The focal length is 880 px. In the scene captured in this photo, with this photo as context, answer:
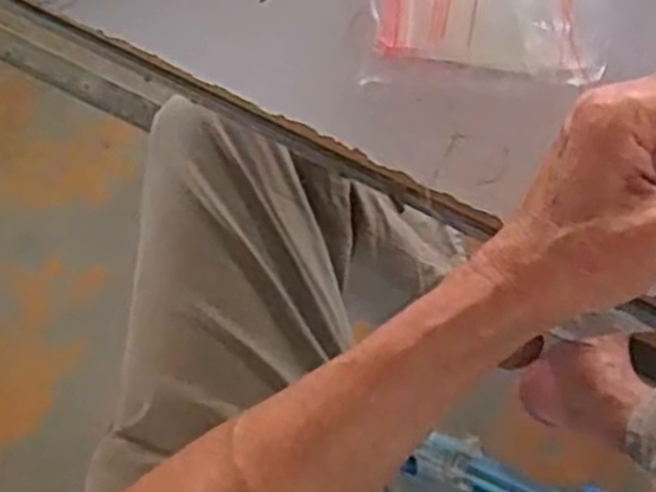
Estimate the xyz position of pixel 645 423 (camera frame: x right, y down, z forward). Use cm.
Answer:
(29.4, 16.4, 79.6)

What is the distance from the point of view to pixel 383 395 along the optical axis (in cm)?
34.7

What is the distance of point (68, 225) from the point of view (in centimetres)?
124.6

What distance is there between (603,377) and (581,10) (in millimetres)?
539

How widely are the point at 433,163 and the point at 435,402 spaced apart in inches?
4.36

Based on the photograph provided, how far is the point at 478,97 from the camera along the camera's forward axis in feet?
1.329

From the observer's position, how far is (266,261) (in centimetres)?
59.1

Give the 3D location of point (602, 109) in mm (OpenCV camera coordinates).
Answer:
(103, -51, 315)

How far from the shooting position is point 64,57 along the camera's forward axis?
1117mm

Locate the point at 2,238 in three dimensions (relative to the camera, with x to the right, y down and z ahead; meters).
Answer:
(-0.423, -0.017, 1.273)

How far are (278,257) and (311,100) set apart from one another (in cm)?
19.9

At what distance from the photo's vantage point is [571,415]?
2.797ft

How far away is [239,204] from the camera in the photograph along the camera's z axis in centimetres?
59.6

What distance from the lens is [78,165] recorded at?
1237 millimetres

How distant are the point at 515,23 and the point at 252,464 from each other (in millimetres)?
222

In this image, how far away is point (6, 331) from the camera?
126.6cm

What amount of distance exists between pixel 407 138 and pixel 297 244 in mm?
213
